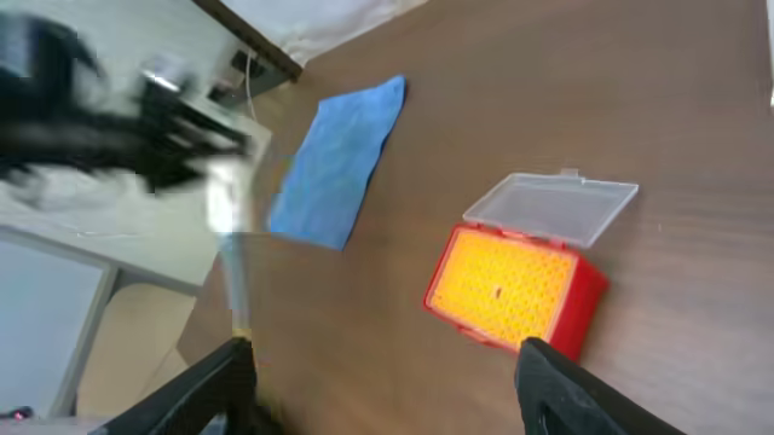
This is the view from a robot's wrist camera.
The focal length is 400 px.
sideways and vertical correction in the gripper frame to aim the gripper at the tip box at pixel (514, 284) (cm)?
right by 9.6 centimetres; down by 11.3 centimetres
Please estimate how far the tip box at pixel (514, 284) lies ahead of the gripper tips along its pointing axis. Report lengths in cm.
17.2 centimetres
